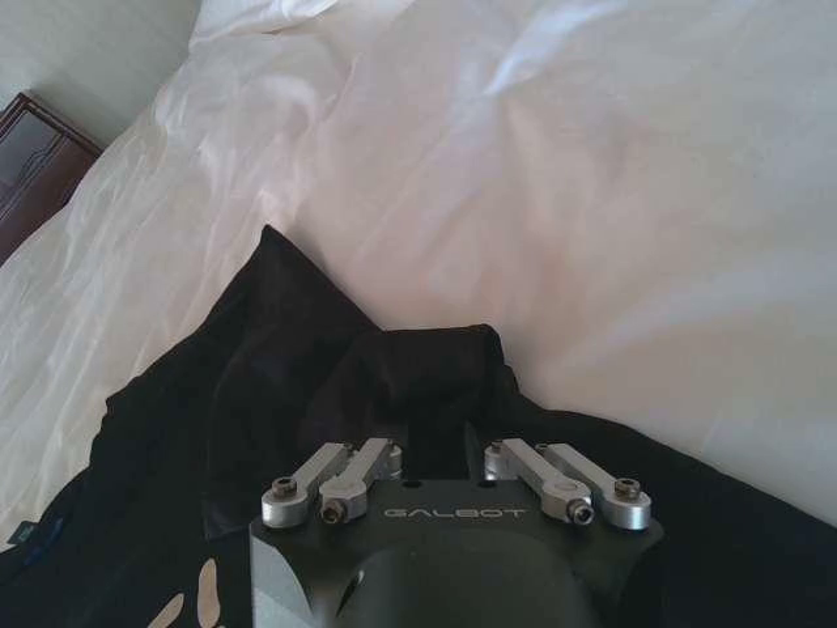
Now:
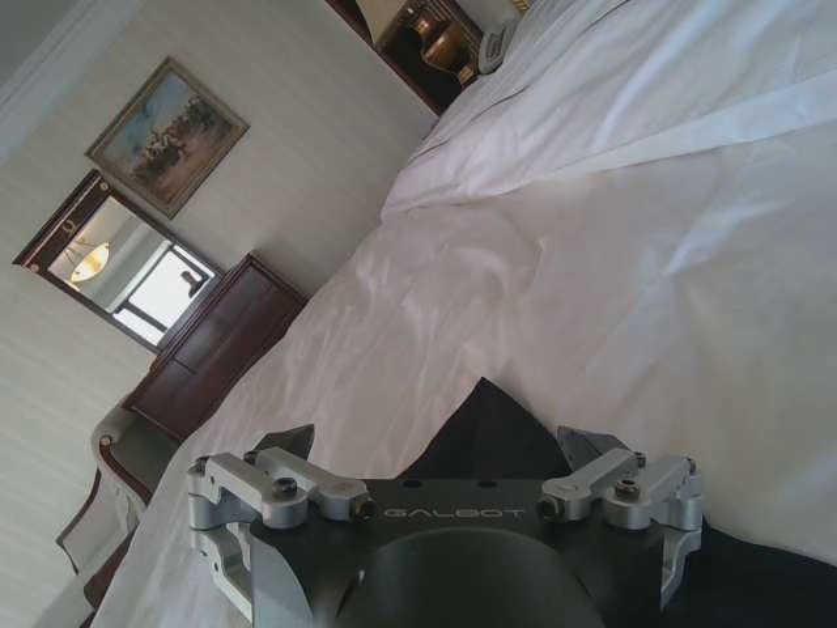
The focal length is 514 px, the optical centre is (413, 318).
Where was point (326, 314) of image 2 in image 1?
[116, 166]
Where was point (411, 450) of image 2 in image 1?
[193, 320]
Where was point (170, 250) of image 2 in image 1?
out of view
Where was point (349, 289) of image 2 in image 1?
[145, 135]
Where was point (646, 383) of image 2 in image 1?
[453, 224]
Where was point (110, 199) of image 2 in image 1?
out of view
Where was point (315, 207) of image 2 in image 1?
[112, 37]
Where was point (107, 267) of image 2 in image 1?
out of view
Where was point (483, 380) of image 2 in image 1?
[270, 229]
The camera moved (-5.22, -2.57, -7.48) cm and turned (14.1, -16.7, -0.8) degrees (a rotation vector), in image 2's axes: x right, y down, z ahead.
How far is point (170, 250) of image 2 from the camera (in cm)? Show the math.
Same point in image 1: out of view, so can't triangulate
Depth by eye ≈ 321.2 cm
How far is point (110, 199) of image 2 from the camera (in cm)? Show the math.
Same point in image 1: out of view, so can't triangulate
Depth by eye ≈ 307.6 cm
